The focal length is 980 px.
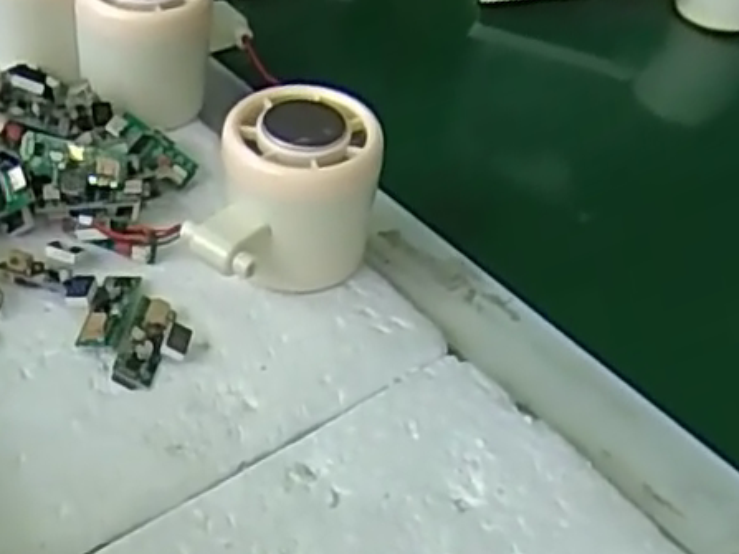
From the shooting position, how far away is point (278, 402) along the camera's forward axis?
0.331 m

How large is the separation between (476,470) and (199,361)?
10.2 cm

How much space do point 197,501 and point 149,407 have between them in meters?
0.041

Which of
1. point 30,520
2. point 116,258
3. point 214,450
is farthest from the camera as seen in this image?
point 116,258

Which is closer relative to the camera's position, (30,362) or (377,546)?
(377,546)

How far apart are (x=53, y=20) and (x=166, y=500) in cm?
23.7

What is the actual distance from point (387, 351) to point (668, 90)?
340 millimetres

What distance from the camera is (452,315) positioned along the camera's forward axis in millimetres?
393

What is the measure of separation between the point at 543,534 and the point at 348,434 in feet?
0.230

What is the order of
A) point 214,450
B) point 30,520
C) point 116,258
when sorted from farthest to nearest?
point 116,258 → point 214,450 → point 30,520

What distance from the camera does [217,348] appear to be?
0.345 meters

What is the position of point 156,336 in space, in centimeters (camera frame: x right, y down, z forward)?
(-7.5, 2.1, 33.8)

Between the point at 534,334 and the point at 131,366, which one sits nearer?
the point at 131,366

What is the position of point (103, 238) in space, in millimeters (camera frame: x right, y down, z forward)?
(-101, -14, 367)

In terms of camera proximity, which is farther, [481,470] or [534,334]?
[534,334]

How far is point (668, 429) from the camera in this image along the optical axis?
36.0cm

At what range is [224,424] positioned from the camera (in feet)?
1.051

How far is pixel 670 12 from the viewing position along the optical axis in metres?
0.599

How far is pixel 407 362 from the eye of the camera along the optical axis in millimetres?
351

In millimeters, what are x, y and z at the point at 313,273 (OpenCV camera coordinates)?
(-21, -1, 367)

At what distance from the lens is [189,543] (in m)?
0.286

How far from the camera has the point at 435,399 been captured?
34.1 centimetres

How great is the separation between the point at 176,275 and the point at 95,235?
0.111 feet
